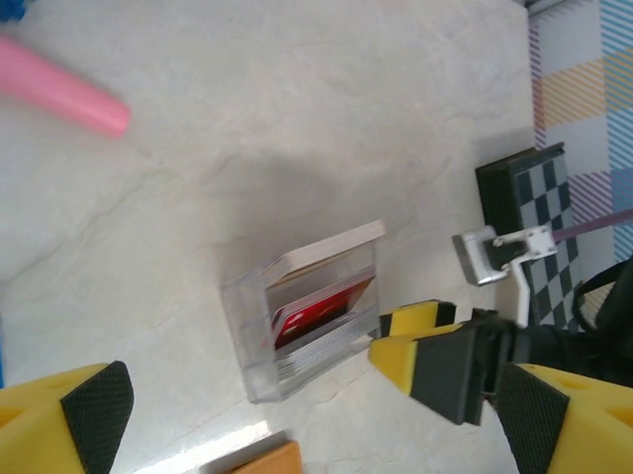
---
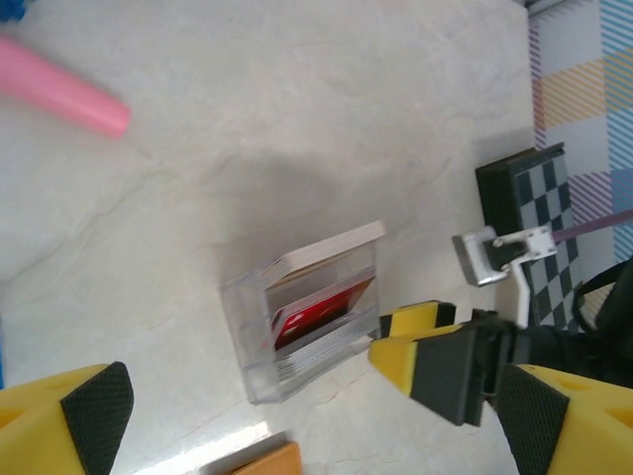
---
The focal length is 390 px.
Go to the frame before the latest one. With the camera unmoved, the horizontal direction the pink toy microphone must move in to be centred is right.
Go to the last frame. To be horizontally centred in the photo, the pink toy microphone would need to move right.
